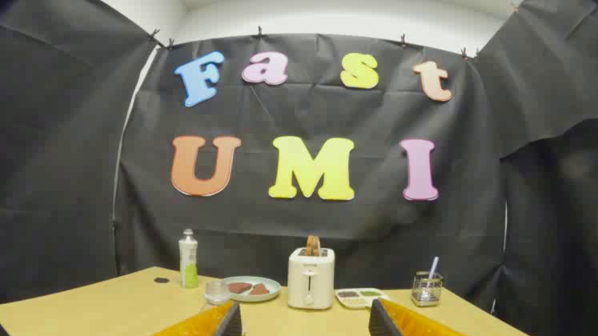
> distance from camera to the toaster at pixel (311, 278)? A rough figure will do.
~0.60 meters
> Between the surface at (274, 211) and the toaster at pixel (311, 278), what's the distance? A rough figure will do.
~0.42 meters
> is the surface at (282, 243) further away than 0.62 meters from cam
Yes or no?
yes
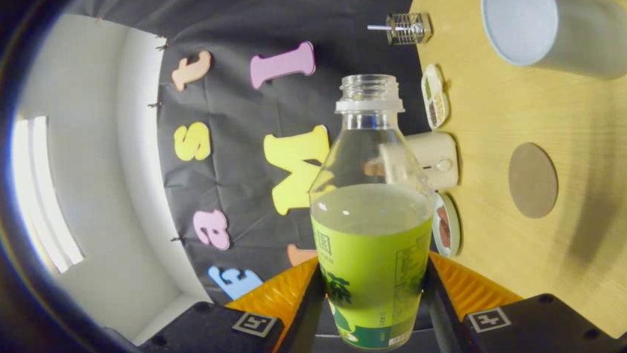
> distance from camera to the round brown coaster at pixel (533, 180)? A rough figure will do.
~0.22 meters
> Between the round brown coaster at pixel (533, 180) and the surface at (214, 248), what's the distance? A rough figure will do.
~1.27 meters
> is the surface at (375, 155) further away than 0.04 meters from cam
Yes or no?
yes
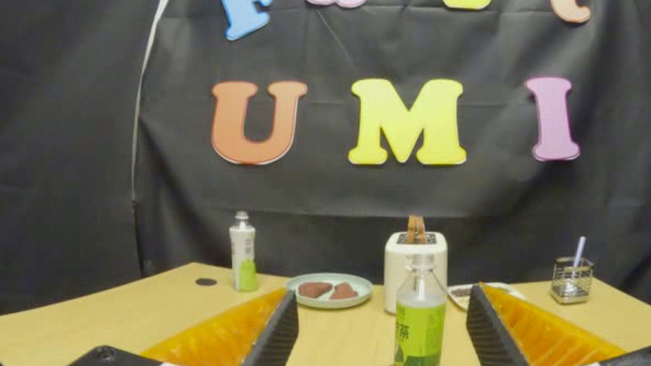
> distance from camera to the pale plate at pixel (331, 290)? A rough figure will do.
~0.82 meters
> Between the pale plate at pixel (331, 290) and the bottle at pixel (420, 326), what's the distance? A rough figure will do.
~0.46 meters
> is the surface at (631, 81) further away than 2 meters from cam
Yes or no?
no
